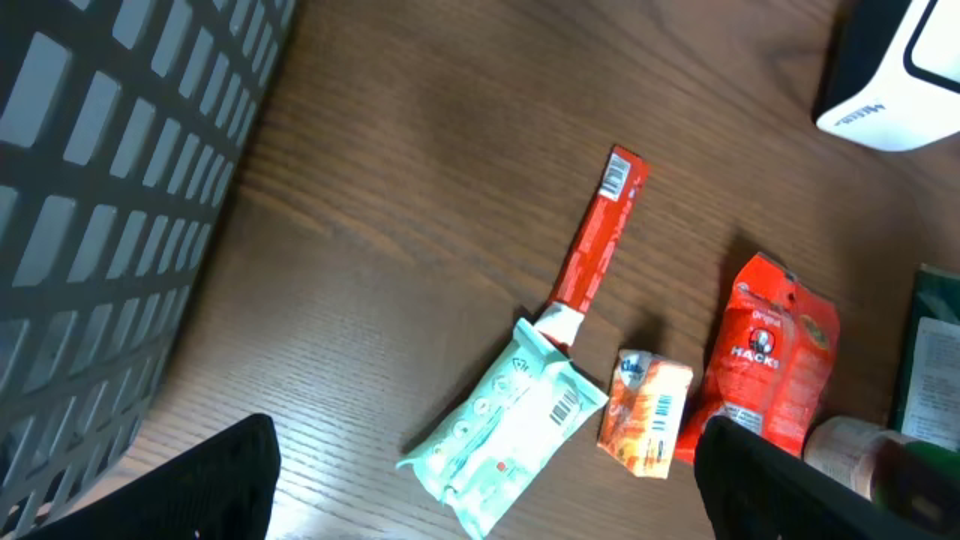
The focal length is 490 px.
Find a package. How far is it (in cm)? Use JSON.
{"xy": [774, 350], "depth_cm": 33.2}
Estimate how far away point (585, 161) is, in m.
0.355
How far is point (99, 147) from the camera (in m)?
0.142
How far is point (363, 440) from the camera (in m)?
0.331
